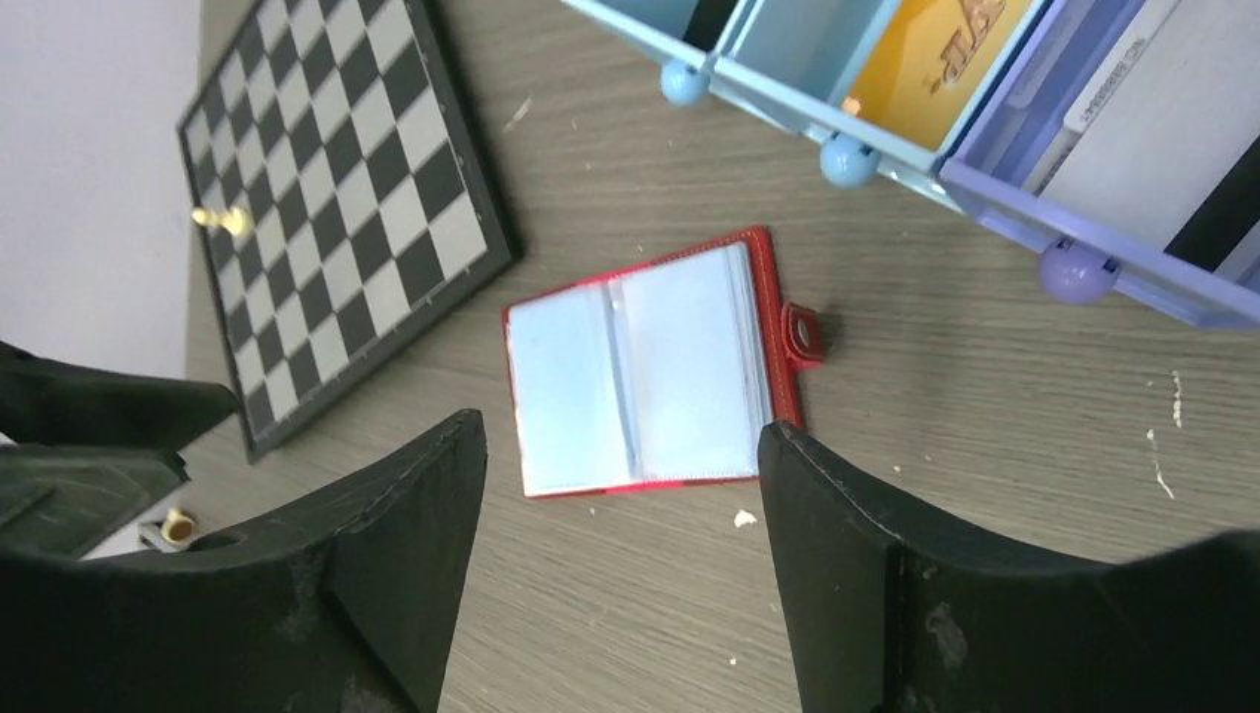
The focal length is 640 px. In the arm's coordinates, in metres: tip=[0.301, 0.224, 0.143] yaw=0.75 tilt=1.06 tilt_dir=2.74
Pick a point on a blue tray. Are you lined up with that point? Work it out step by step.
Blue tray: pixel (771, 95)
Where the gripper would land, going straight down: (820, 412)
Gap right in the picture: about 0.016 m (measured parallel to the ground, though from here the point appears left of the landing spot)
Gap up in the picture: about 0.095 m
Picture right, in the arm's axes = (cos(yaw), sin(yaw)) = (cos(0.75), sin(0.75)) = (0.732, 0.682)
Picture up, in the arm's axes = (-sin(yaw), cos(yaw)) = (-0.682, 0.732)
Move = gap right * picture right + gap up * picture up = 0.016 * (0.732, 0.682) + 0.095 * (-0.682, 0.732) = (-0.053, 0.080) m
Target = tip + move = (0.301, 0.224) + (-0.053, 0.080) = (0.248, 0.304) m
Length of the move = sqrt((-0.053)^2 + 0.080^2) = 0.096 m
Lined up (within 0.02 m)? 0.096 >= 0.02, so no
